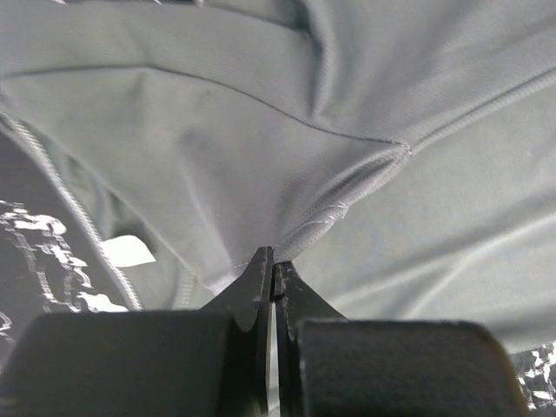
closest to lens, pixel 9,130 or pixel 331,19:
pixel 331,19
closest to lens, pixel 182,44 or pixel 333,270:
pixel 182,44
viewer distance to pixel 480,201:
20.8 centimeters
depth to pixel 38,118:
19.3 centimeters
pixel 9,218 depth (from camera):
22.4 centimeters
